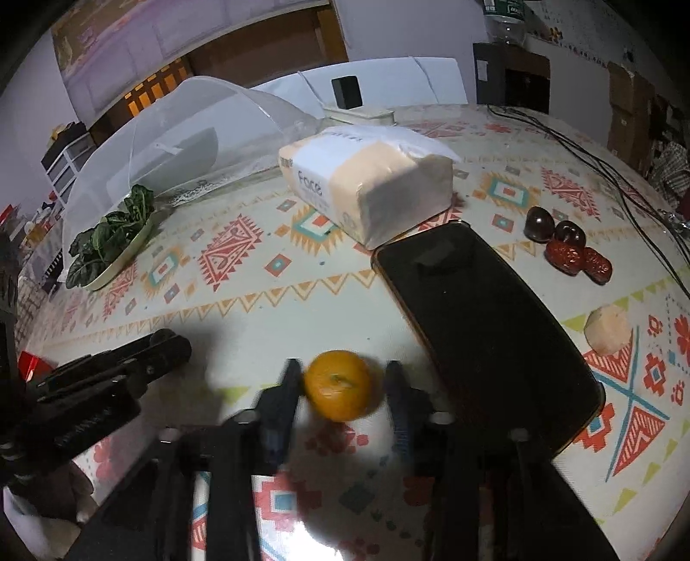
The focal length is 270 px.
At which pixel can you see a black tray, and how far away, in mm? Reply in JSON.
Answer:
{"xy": [487, 319], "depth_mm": 123}

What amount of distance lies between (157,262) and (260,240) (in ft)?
0.492

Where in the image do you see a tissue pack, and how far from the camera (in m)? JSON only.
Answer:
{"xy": [367, 181], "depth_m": 0.149}

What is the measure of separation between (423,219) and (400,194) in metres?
0.039

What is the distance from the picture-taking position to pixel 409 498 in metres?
0.090

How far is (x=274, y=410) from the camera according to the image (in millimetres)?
81

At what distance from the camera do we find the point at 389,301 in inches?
6.28

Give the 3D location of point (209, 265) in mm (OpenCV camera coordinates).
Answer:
(-124, -31, 226)

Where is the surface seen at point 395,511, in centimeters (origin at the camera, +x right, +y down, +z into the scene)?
(2.4, 9.5, 8.7)

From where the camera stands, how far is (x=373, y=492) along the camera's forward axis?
9.6 cm

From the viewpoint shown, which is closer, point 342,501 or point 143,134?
point 342,501

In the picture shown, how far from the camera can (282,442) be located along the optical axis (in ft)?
0.225

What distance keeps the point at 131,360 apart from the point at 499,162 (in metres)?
0.384

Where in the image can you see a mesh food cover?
(181, 125)

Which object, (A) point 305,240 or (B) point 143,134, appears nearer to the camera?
(A) point 305,240

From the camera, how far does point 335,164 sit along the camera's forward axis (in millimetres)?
167

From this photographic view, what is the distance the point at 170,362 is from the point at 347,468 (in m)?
0.120

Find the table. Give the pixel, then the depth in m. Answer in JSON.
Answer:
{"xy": [268, 302], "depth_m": 0.180}

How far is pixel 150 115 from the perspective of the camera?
30.9 centimetres

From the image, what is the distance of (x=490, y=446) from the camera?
6.1 cm

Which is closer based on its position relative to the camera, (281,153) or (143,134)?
(281,153)
